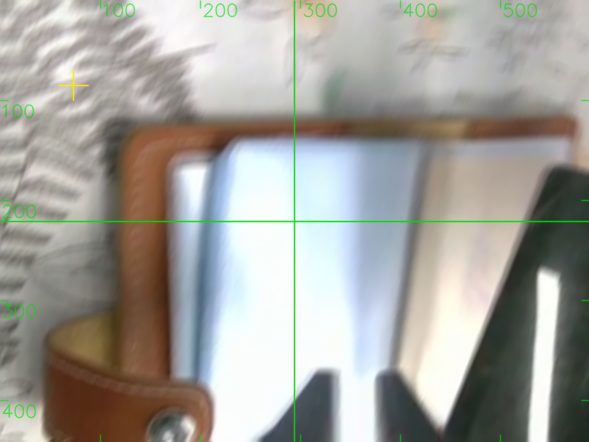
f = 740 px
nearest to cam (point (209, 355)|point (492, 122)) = Point (209, 355).
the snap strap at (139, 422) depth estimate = 14.6 cm.
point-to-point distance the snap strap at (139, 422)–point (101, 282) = 3.3 cm.
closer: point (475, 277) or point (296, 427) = Point (296, 427).
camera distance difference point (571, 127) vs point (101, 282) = 7.2 cm.
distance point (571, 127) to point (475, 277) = 6.1 cm.
